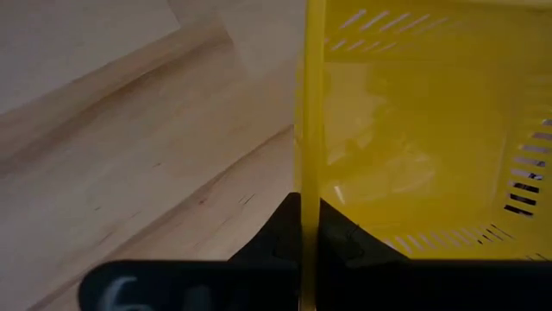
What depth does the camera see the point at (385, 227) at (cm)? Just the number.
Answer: 17.7
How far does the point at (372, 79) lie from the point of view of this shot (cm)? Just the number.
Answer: 16.5
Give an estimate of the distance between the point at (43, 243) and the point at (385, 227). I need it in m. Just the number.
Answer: 0.202
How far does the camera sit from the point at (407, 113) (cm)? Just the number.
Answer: 17.2
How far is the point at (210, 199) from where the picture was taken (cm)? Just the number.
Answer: 20.5
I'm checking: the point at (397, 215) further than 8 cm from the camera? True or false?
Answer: true
